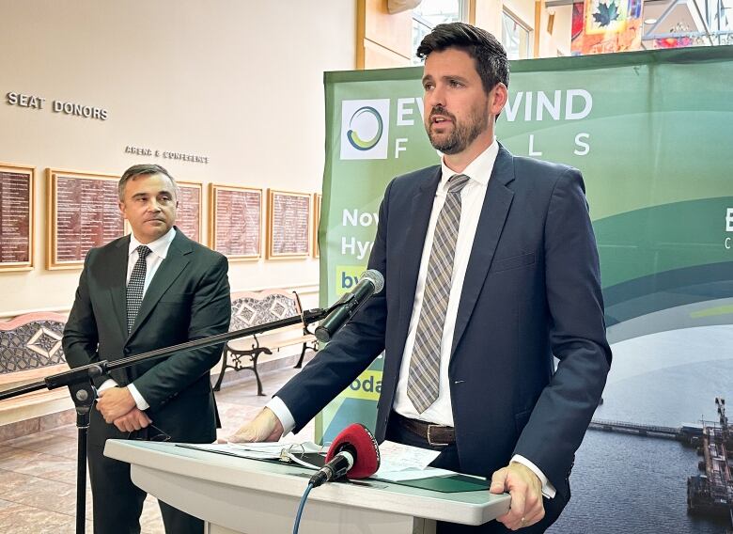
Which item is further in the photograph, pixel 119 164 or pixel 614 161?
pixel 119 164

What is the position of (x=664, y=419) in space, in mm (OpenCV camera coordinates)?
(1174, 601, 2955)

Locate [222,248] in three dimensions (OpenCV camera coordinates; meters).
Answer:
(-1.51, -0.19, 7.84)

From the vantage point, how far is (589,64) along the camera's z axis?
2.95 meters

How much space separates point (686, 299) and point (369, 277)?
181 centimetres

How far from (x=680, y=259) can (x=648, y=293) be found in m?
0.18

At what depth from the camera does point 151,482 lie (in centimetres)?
123

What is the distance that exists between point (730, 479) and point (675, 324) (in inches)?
23.6

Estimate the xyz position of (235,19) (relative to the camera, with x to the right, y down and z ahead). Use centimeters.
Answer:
(-138, -260, 788)

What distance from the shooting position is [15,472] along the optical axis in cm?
492

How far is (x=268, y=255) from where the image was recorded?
8.64m

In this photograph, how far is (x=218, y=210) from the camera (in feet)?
25.4

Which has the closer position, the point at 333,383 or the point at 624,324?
the point at 333,383

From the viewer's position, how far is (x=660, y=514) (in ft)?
9.67

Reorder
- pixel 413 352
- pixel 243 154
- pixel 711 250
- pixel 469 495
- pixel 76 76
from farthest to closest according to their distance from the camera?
1. pixel 243 154
2. pixel 76 76
3. pixel 711 250
4. pixel 413 352
5. pixel 469 495

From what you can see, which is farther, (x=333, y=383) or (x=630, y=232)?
(x=630, y=232)

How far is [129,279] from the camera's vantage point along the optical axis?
2900mm

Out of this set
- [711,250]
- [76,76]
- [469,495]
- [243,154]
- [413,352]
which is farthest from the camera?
[243,154]

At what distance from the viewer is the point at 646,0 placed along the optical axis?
35.8ft

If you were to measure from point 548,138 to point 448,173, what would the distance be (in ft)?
4.63

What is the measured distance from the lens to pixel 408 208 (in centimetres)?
186

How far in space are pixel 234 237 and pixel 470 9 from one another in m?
7.17

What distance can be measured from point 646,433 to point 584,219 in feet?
5.51
